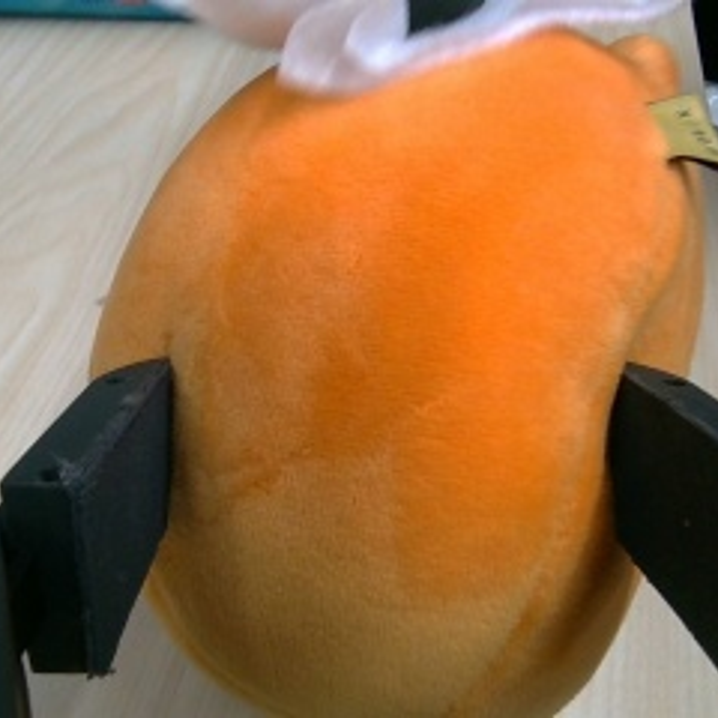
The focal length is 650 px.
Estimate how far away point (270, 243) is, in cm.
8.6
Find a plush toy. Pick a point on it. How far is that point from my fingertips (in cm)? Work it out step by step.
Where the fingertips would meet: pixel (385, 396), depth: about 11.2 cm
Plush toy: pixel (411, 261), depth: about 8.1 cm
Forward = object depth - fingertip depth = 8.1 - 11.2 = -3.1 cm
Right of the fingertips: about 0.0 cm
Down from the fingertips: about -1.9 cm
Straight-line distance = sqrt(forward^2 + right^2 + down^2) = sqrt((-3.1)^2 + 0.0^2 + (-1.9)^2) = 3.6 cm
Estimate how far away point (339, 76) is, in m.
0.091
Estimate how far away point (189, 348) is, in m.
0.091
